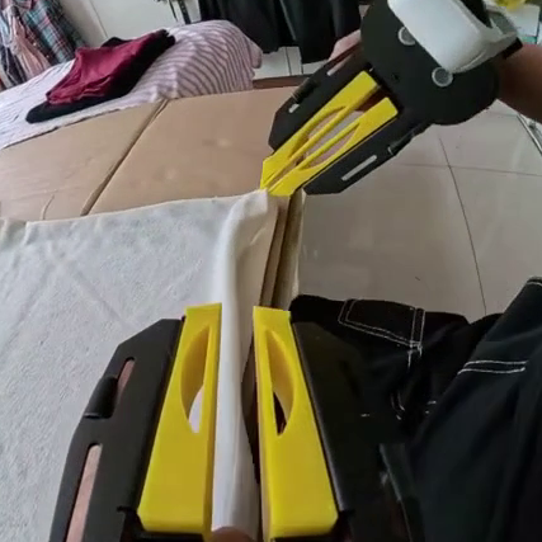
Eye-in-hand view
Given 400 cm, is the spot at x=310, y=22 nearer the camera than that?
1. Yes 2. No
1.
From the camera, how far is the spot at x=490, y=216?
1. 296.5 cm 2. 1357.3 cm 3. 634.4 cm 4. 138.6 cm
4.
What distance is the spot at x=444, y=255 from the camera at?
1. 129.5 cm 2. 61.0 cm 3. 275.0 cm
1.
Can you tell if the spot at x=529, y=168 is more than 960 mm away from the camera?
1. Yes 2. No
1.
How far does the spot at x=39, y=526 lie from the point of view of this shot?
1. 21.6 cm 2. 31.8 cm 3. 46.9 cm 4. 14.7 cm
1.
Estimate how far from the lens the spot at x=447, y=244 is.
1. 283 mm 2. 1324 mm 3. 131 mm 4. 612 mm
2.
